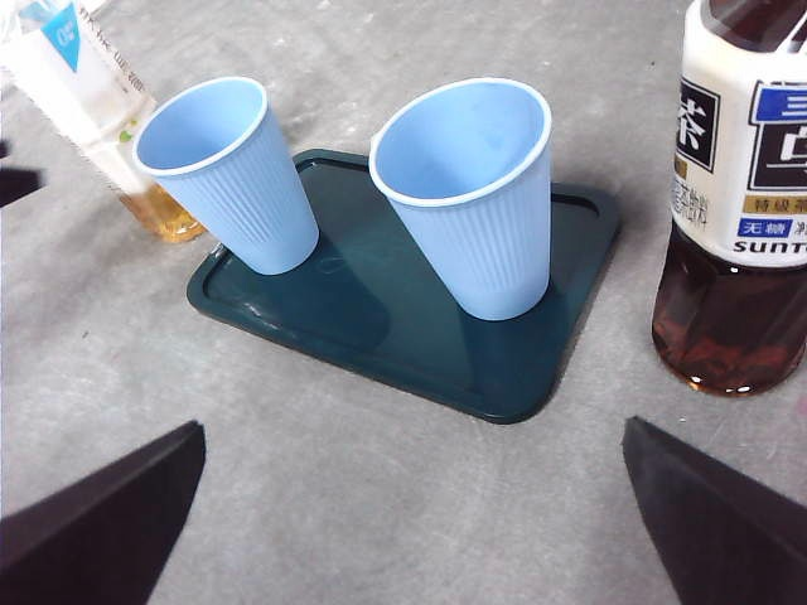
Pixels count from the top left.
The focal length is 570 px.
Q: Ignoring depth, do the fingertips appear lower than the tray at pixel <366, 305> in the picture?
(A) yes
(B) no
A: A
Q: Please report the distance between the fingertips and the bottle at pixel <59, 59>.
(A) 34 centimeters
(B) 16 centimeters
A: A
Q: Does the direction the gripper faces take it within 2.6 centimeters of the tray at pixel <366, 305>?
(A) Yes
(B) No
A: B
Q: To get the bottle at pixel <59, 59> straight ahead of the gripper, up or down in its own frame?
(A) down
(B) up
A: B
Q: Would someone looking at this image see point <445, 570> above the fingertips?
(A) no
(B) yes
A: A
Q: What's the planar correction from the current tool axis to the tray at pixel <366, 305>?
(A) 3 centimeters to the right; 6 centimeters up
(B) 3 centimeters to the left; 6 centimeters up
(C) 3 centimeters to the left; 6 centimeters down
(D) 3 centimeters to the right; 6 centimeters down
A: C
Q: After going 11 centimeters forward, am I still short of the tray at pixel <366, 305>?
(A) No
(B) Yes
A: B
